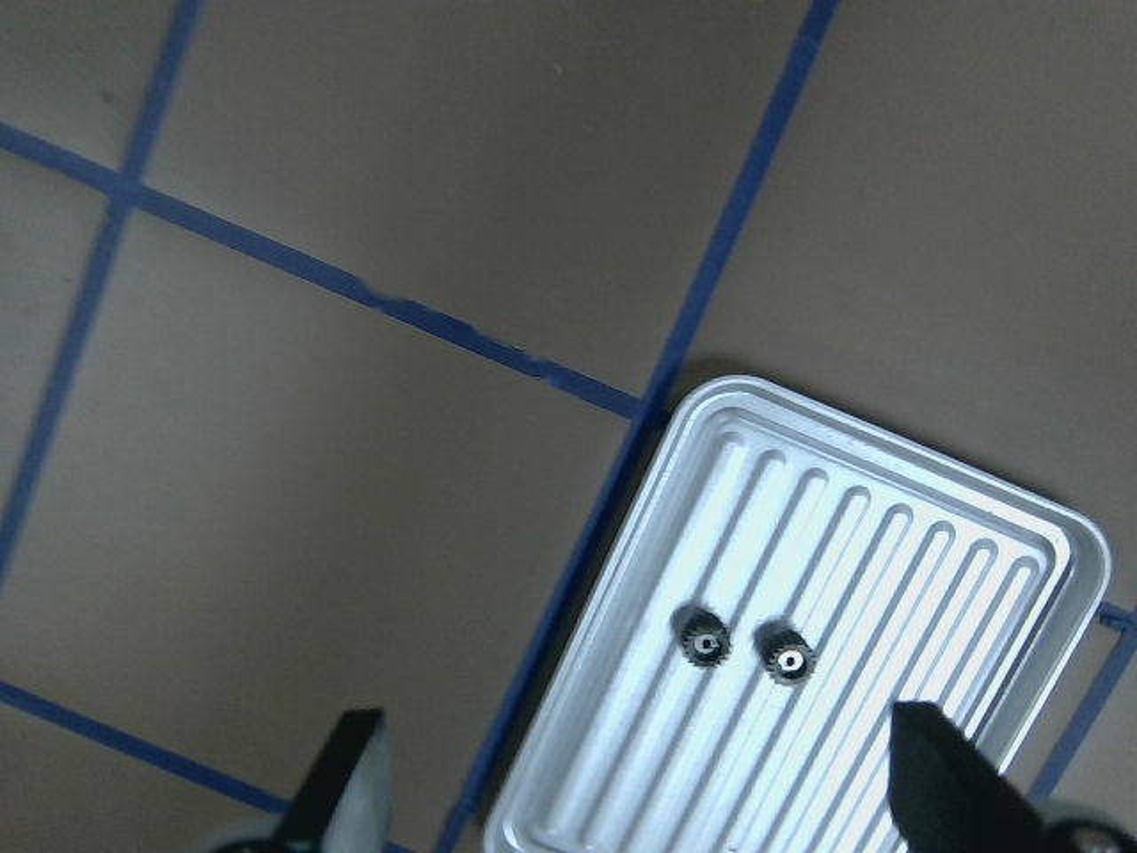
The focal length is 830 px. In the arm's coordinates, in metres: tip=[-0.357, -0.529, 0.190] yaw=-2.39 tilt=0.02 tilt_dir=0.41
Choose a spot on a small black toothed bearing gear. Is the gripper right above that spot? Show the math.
Small black toothed bearing gear: pixel (704, 638)
Going straight down, the gripper lands at: (610, 507)
Error right in the image ≈ 0.040 m
Error up in the image ≈ -0.057 m
Image right, in the arm's axes = (cos(yaw), sin(yaw)) = (cos(-2.39), sin(-2.39)) = (-0.731, -0.683)
Image up, in the arm's axes = (-sin(yaw), cos(yaw)) = (0.683, -0.731)
Move = error right * image right + error up * image up = 0.040 * (-0.731, -0.683) + (-0.057) * (0.683, -0.731) = (-0.068, 0.014) m
Goal = tip + move = (-0.357, -0.529) + (-0.068, 0.014) = (-0.425, -0.515) m
Distance to move = sqrt((-0.068)^2 + 0.014^2) = 0.069 m
Lined up (within 0.02 m)? 0.069 >= 0.02, so no
